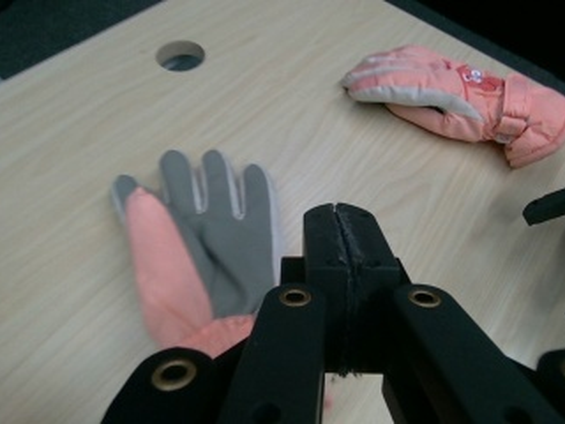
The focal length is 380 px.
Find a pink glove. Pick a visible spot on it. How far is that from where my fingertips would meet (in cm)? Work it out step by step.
Where the fingertips would meet: pixel (334, 237), depth ≈ 11.4 cm
Pink glove: pixel (472, 106), depth ≈ 33.0 cm
Ahead = object depth − fingertip depth = 33.0 − 11.4 = 21.6 cm
Right of the fingertips ≈ 13.8 cm
Down from the fingertips ≈ -9.9 cm
Distance = √(ahead² + right² + down²) = √(21.6² + 13.8² + (-9.9)²) = 27.5 cm
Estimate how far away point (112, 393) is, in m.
0.237
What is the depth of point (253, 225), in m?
0.272
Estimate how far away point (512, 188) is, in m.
0.350
